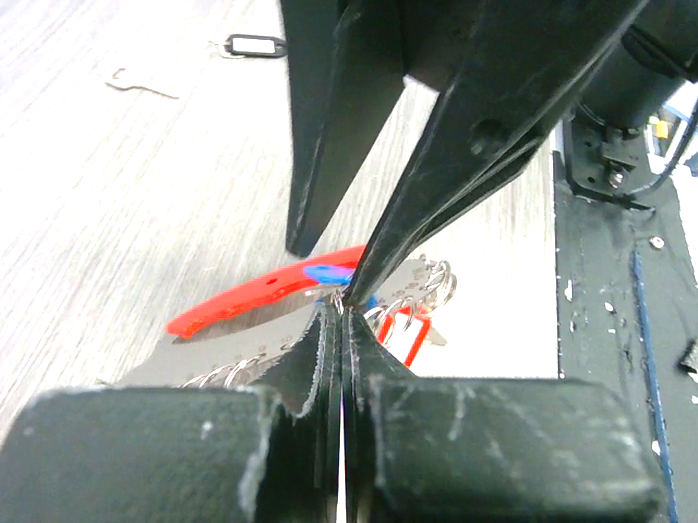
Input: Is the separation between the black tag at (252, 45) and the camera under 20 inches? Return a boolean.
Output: true
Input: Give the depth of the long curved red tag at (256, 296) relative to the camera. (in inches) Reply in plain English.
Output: The long curved red tag at (256, 296) has a depth from the camera of 9 inches.
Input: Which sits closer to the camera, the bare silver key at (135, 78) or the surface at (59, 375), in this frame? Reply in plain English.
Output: The nearer to the camera, of the bare silver key at (135, 78) and the surface at (59, 375), is the surface at (59, 375).
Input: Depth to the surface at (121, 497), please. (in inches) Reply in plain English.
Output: The distance from the camera to the surface at (121, 497) is 1 inch.
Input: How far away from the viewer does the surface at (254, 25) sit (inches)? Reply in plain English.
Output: In this image, the depth of the surface at (254, 25) is roughly 14 inches.
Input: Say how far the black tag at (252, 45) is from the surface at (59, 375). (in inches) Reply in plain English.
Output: The real-world distance between the black tag at (252, 45) and the surface at (59, 375) is approximately 11 inches.
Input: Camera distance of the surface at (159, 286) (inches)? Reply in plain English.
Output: The range from the camera to the surface at (159, 286) is 9 inches.
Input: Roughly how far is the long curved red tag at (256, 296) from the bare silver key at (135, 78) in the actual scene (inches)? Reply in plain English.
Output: Straight-line distance, the long curved red tag at (256, 296) to the bare silver key at (135, 78): 8 inches.
